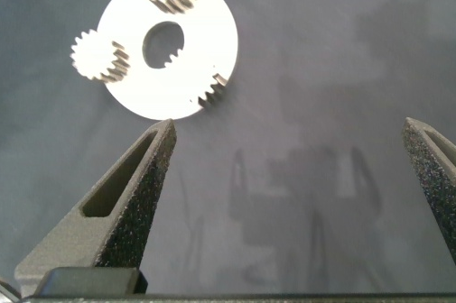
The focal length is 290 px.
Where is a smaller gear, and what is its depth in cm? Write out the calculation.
Location: (99, 56)
Opposite edges: (89, 78), (109, 40)
Size in the image = √((109 − 89)² + (78 − 40)²) = 43 px
True size ≈ 3.8 cm
Depth = focal length × true size ÷ size in the image = 290 × 3.8 ÷ 43 = 25.6 cm
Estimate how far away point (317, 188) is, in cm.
26.0
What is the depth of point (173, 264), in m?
0.28
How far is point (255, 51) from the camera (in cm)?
27.2
